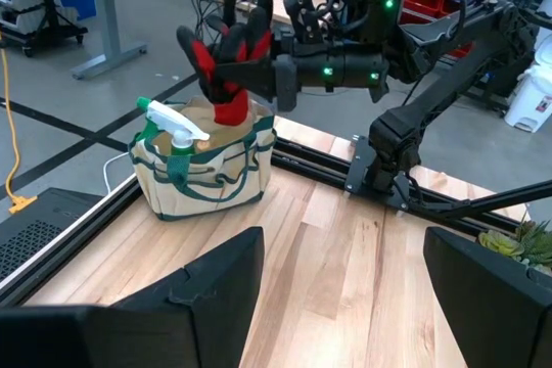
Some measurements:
<question>Work out where to send the fingers, relative to themselves, to reach the glove. Answer in m.</question>
<answer>0.098 m to the left, 0.079 m up, 0.325 m forward</answer>
<question>What's the forward offset of the bag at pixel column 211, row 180 from the fingertips along the tool axis in m?</question>
<answer>0.323 m</answer>
<question>Where is the green-and-white spray bottle left-right relative to the gripper fingers, and how far in m?</question>
<answer>0.198 m to the left</answer>
